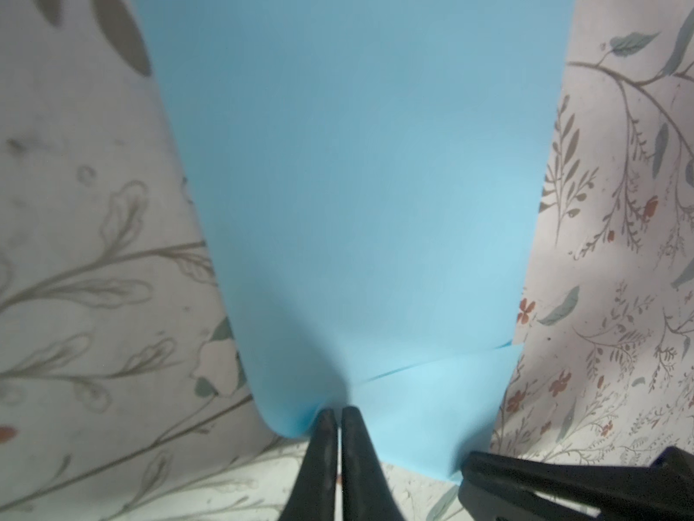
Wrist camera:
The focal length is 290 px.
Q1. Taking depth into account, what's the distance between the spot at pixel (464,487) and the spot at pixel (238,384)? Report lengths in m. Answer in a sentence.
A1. The 3D distance between the spot at pixel (464,487) and the spot at pixel (238,384) comes to 0.116 meters.

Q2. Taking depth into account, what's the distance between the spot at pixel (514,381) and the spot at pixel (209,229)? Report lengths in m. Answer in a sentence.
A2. The 3D distance between the spot at pixel (514,381) and the spot at pixel (209,229) comes to 0.147 meters.

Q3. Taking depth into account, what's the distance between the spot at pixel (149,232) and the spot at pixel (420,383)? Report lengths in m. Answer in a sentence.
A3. The 3D distance between the spot at pixel (149,232) and the spot at pixel (420,383) comes to 0.096 meters.

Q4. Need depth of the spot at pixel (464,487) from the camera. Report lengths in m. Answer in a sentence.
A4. The spot at pixel (464,487) appears at a camera distance of 0.131 meters.

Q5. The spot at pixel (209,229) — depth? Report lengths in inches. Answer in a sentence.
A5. The spot at pixel (209,229) sits 2.5 inches from the camera.

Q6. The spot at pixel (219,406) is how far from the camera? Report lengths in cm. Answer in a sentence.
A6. The camera is separated from the spot at pixel (219,406) by 7.9 centimeters.

